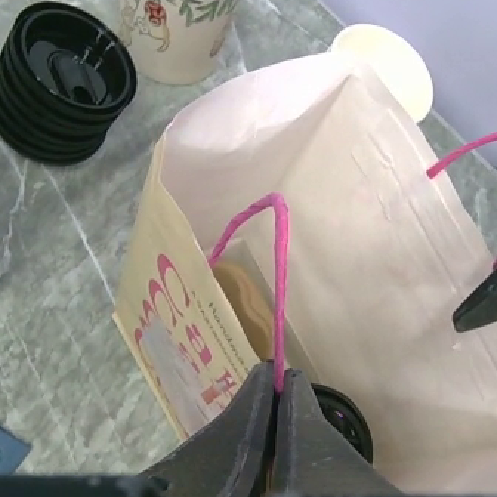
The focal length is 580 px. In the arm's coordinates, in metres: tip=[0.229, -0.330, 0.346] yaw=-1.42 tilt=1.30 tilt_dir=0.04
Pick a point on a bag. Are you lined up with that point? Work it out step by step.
Bag: pixel (466, 413)
Where the gripper would land if lowered straight down: (126, 492)
Error right in the picture ≈ 0.159 m
Error up in the picture ≈ 0.035 m
Picture right, in the arm's axes = (cos(yaw), sin(yaw)) = (cos(-1.42), sin(-1.42)) = (0.150, -0.989)
Picture up, in the arm's axes = (-sin(yaw), cos(yaw)) = (0.989, 0.150)
Move = error right × picture right + error up × picture up = 0.159 × (0.150, -0.989) + 0.035 × (0.989, 0.150) = (0.058, -0.152) m
Goal = tip + move = (0.229, -0.330) + (0.058, -0.152) = (0.287, -0.482) m
Distance to move = √(0.058² + (-0.152)²) = 0.163 m
Lined up (within 0.02 m)? 0.163 ≥ 0.02, so no
